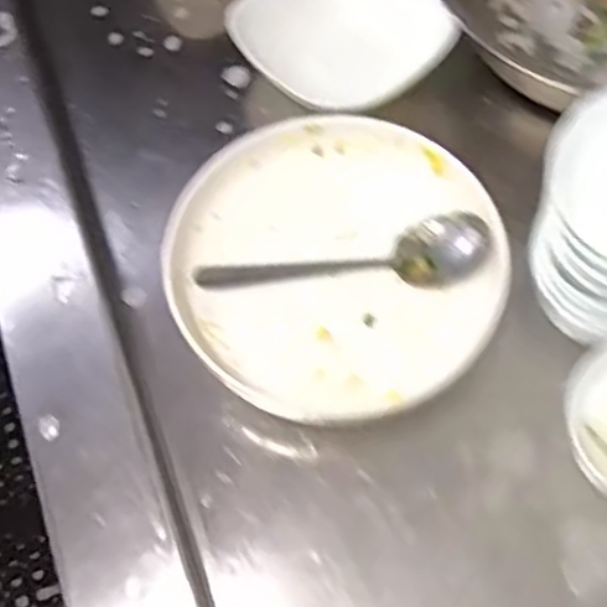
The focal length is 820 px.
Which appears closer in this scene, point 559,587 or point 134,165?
point 559,587

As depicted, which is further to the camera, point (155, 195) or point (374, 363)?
point (155, 195)

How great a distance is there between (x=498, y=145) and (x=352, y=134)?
15.4cm

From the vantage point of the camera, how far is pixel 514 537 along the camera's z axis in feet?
1.627

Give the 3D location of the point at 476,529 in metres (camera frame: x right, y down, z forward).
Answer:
(0.106, 0.139, 0.497)

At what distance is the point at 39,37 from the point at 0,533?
3.051 ft

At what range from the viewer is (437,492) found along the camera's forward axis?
1.675ft

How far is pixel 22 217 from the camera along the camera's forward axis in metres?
0.603

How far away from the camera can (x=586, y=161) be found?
1.451ft

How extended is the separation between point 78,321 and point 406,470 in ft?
0.798

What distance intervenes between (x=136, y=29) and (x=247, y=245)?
0.249 meters

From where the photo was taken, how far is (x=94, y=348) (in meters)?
0.564

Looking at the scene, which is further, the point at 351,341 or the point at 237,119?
the point at 237,119

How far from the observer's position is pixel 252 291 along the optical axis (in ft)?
1.913

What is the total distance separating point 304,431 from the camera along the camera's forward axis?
53.5 cm

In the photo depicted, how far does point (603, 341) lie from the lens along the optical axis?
0.494 metres

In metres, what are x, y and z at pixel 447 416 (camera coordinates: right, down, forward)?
(0.098, 0.077, 0.549)

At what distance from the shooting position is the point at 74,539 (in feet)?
1.647

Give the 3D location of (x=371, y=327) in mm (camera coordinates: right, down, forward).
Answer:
(47, 17, 566)

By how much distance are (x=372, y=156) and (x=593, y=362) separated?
22.6 centimetres

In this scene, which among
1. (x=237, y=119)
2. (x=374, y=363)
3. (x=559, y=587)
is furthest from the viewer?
(x=237, y=119)

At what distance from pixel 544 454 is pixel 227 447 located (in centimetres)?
20.7

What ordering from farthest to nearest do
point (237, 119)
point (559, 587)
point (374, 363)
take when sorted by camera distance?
point (237, 119), point (374, 363), point (559, 587)
